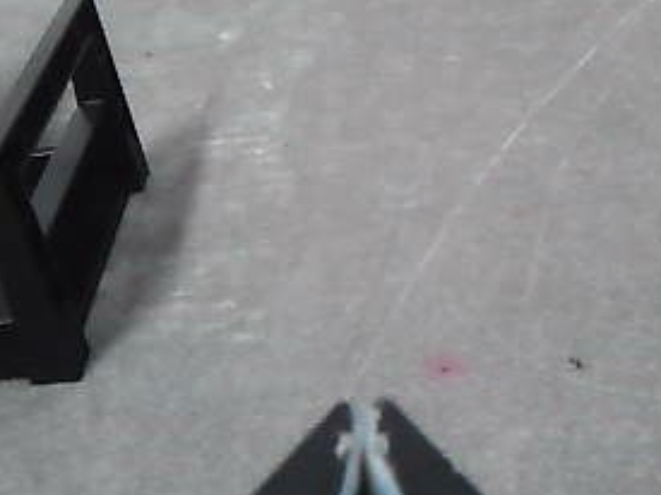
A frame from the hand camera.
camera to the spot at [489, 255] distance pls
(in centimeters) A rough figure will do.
35 cm
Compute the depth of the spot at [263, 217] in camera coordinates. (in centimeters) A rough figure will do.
39 cm
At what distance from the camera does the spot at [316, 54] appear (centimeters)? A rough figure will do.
49 cm
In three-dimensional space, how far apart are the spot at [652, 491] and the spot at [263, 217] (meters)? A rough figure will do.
0.18 m
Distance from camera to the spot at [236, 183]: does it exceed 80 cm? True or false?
false
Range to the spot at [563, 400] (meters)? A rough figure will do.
0.29 m
